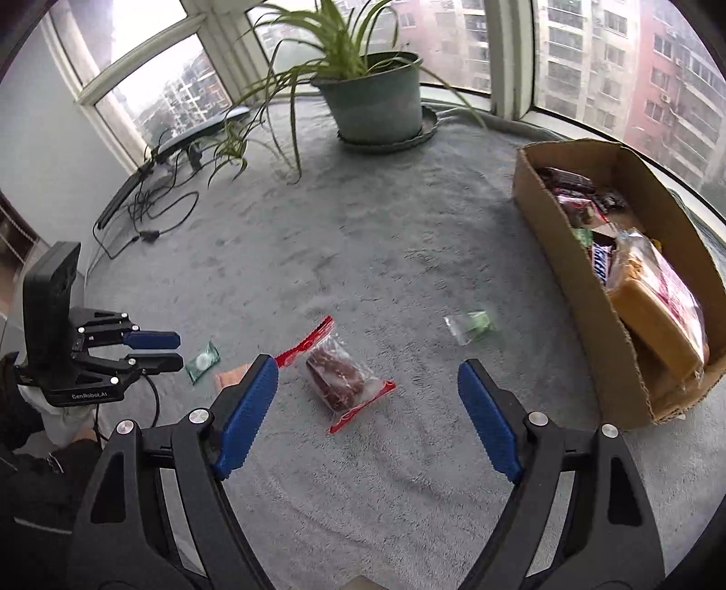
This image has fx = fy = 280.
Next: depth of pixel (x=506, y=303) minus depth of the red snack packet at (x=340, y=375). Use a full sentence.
Pixel (x=506, y=303) sits deeper in the scene than the red snack packet at (x=340, y=375), by 1.1 inches.

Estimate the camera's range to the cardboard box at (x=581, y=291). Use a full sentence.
The range from the camera to the cardboard box at (x=581, y=291) is 6.2 inches.

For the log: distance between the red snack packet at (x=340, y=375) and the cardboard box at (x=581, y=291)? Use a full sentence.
Measured point to point, the red snack packet at (x=340, y=375) and the cardboard box at (x=581, y=291) are 7.1 inches apart.

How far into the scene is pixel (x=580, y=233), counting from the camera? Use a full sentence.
The camera's distance to pixel (x=580, y=233) comes out to 7.7 inches.

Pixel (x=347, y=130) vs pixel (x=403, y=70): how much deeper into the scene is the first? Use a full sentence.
With pixel (x=403, y=70) set to zero depth, pixel (x=347, y=130) sits at 3.6 inches.

